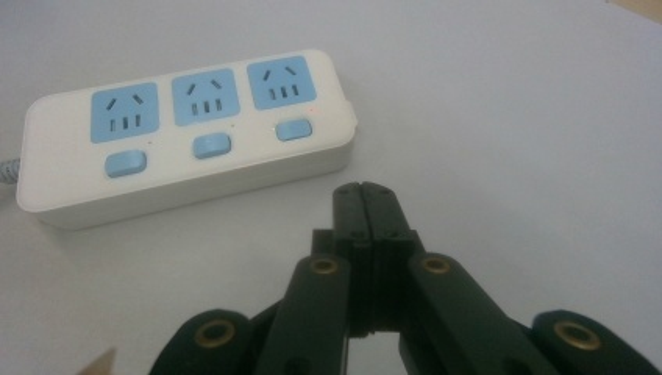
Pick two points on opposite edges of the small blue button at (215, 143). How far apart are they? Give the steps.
Actual span ≈ 1.8 cm
Endpoints: (194, 149), (230, 140)
Span in pixels = √((230 − 194)² + (149 − 140)²) = 37 px
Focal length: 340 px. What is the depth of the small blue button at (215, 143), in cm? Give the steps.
Depth = focal length × actual span / span in pixels = 340 × 1.8 / 37 = 16.5 cm
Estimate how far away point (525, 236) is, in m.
0.187
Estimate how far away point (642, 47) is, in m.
0.251
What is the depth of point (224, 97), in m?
0.183
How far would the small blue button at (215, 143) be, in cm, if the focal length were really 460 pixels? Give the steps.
Depth = focal length × actual span / span in pixels = 460 × 1.8 / 37 = 22.4 cm
